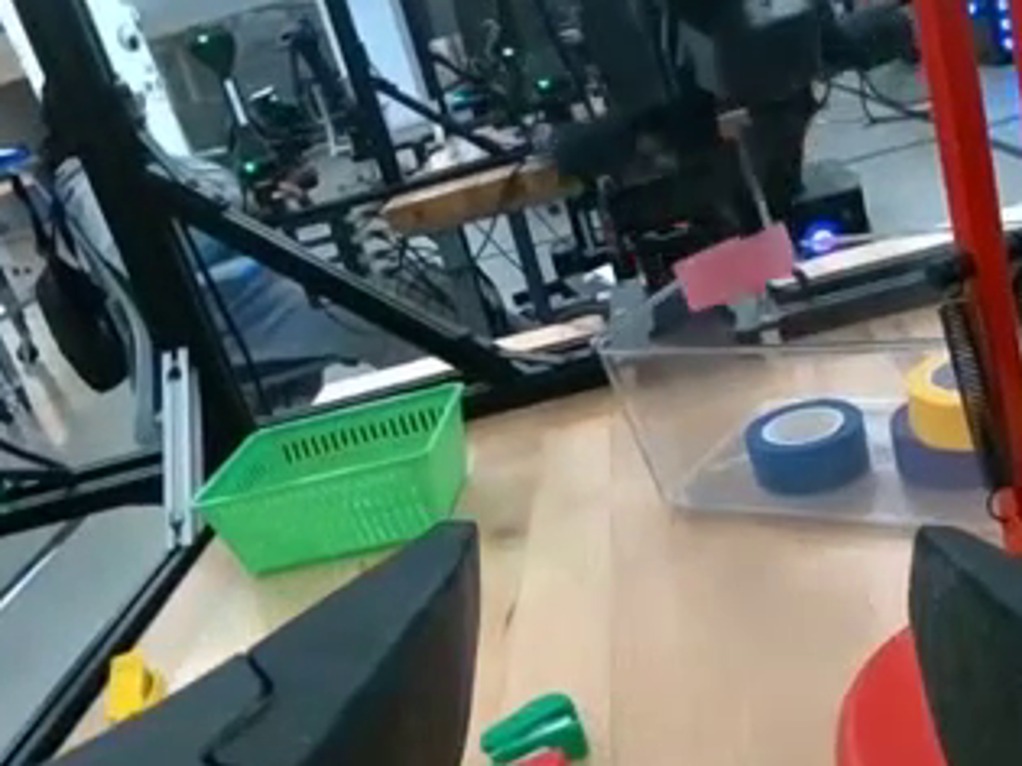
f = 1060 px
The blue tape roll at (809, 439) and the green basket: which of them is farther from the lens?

The green basket is the more distant one.

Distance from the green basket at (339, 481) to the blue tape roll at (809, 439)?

I'd say 27.0 centimetres.

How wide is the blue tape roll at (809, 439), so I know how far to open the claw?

About 5.9 centimetres across.

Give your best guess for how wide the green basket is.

Something like 15.7 centimetres.

